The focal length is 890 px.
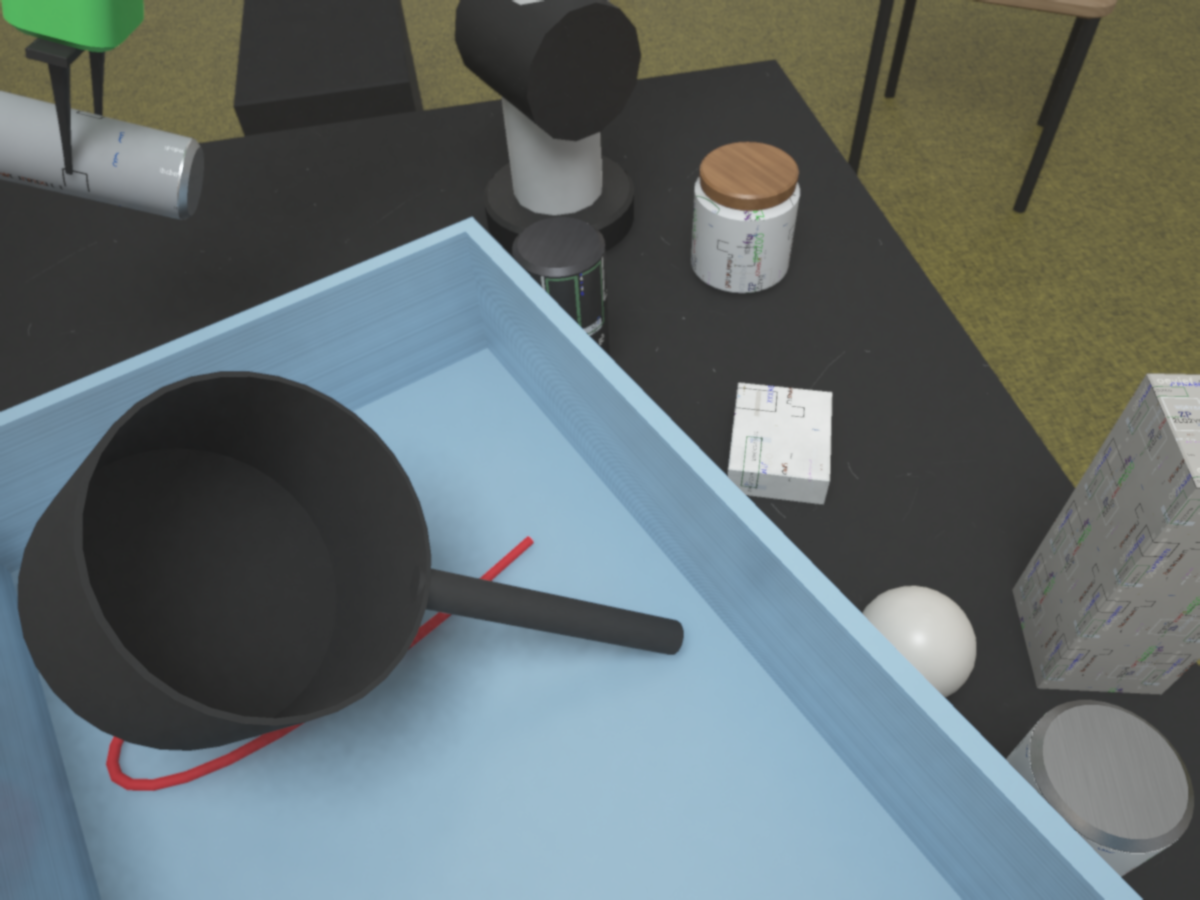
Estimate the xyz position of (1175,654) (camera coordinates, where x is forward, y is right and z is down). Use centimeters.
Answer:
(49.1, 31.8, 11.3)

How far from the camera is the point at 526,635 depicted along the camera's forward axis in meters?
0.567

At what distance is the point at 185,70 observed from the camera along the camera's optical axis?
2.558 m

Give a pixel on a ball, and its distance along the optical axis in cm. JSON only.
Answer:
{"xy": [927, 634], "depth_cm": 48.9}

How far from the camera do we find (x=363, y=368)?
0.674 metres

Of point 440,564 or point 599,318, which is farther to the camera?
point 599,318

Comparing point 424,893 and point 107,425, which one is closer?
point 424,893

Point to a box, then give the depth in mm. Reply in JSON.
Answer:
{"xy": [1124, 556], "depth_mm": 438}

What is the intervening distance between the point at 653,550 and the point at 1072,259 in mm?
1670

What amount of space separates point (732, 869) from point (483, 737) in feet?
0.518

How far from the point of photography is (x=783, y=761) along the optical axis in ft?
1.673

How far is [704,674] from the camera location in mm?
546

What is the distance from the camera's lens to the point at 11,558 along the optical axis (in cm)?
60.5

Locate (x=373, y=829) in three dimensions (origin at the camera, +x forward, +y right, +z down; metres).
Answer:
(0.495, -0.126, 0.211)

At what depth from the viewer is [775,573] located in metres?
0.471

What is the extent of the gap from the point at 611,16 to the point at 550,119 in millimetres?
87

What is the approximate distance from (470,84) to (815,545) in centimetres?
218.7

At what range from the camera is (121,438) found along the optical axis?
1.398 ft

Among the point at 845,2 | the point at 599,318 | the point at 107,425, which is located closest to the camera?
the point at 107,425
